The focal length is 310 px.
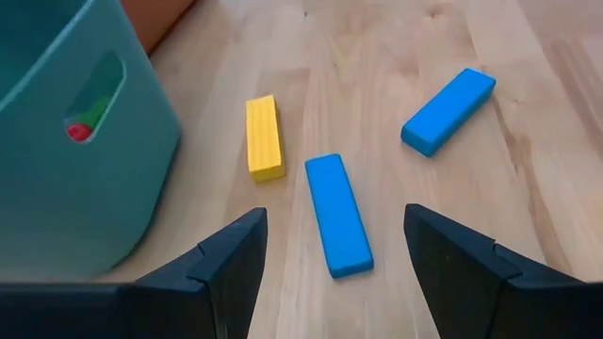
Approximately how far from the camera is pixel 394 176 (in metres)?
0.201

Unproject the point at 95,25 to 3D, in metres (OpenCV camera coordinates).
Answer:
(-0.107, -0.076, 0.155)

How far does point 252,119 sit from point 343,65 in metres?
0.099

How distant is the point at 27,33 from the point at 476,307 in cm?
33.2

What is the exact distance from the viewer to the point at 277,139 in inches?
8.63

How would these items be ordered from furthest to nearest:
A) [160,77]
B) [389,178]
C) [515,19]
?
[160,77]
[515,19]
[389,178]

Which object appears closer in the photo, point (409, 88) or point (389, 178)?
point (389, 178)

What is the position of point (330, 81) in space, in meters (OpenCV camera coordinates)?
(0.022, -0.079, 0.263)

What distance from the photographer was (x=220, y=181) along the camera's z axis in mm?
226

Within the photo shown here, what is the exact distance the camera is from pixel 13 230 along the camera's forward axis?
0.133 metres

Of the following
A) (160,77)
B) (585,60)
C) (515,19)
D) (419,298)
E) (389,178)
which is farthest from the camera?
(160,77)

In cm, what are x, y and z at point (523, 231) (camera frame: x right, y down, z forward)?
(12.1, 3.2, 16.6)

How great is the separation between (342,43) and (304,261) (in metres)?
0.209

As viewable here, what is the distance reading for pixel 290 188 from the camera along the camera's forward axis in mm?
211

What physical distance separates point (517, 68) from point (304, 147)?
0.571ft

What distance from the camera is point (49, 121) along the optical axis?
0.132 metres

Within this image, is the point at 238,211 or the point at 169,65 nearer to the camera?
the point at 238,211

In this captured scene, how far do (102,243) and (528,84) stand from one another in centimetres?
30.4

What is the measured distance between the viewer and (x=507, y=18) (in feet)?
0.867

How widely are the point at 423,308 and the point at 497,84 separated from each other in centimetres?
17.5

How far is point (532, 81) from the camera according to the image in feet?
0.728

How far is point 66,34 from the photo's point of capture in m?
0.138

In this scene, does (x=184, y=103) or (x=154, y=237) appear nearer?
(x=154, y=237)
